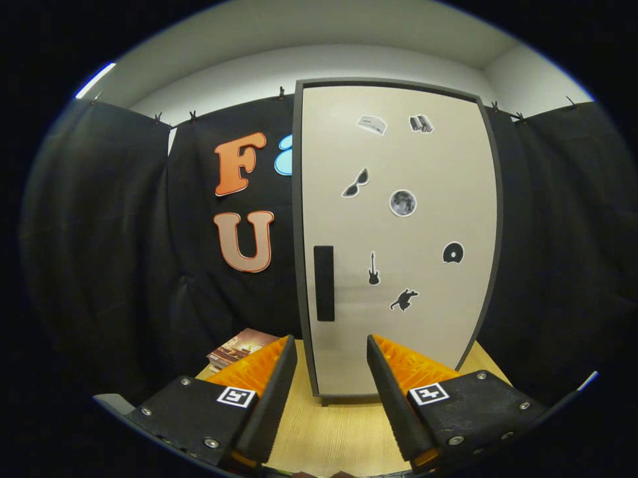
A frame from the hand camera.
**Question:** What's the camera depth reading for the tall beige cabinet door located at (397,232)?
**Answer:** 320 mm.

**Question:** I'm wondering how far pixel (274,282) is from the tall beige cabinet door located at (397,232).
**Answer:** 701 mm.

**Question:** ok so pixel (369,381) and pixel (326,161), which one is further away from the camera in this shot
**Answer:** Pixel (369,381).

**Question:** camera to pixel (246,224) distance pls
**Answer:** 877 mm.

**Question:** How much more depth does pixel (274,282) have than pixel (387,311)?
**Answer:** 563 mm.

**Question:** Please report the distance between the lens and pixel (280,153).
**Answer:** 828 mm.

